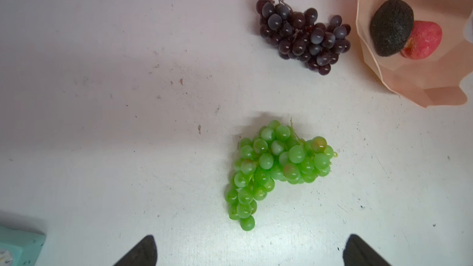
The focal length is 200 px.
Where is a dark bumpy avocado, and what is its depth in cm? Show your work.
Pixel: (393, 20)
Endpoints: (372, 17), (408, 37)
Size in the image = √((408 − 372)² + (37 − 17)²) = 41 px
True size ≈ 6.5 cm
Depth = focal length × true size ÷ size in the image = 200 × 6.5 ÷ 41 = 31.7 cm
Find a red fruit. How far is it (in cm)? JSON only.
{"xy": [423, 42], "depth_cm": 33.9}
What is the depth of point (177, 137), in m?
0.261
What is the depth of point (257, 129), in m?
0.290
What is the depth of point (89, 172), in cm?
23.1
